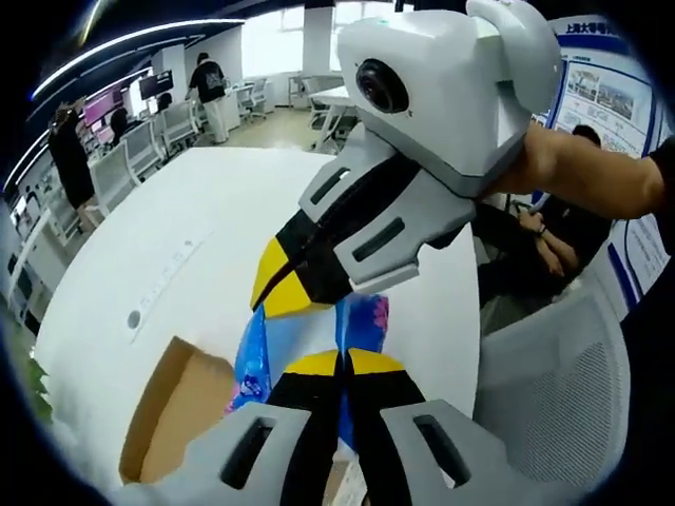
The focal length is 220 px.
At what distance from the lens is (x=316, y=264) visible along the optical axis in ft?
0.351

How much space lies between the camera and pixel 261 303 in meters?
0.123

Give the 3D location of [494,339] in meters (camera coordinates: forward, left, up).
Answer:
(0.274, -0.234, -0.141)

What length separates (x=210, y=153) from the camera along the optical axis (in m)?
0.735

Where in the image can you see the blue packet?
(316, 332)

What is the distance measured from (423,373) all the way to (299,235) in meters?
0.269

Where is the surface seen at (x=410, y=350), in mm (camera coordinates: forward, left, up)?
(289, -94, -144)

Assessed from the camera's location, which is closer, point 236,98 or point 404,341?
point 404,341

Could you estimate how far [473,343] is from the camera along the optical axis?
11.49 inches

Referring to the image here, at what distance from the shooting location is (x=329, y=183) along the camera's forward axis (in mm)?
117

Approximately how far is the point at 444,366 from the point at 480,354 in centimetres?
7.5

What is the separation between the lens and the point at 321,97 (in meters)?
1.719

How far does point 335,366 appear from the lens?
0.091m

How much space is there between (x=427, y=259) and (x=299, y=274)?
1.137ft

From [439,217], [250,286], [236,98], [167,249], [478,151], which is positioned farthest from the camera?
[236,98]

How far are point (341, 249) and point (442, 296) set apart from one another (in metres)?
0.310

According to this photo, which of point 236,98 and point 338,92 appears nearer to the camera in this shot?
point 338,92

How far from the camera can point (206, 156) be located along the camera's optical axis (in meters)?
0.713
